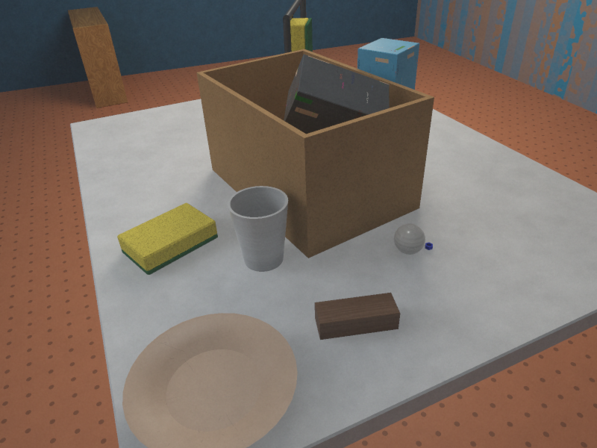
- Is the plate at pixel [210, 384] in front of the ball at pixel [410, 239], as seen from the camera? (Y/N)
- Y.
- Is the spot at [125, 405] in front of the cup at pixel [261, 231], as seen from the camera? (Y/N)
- Y.
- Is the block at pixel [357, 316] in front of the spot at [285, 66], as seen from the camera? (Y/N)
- Y.
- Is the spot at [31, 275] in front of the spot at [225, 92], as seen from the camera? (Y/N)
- N.
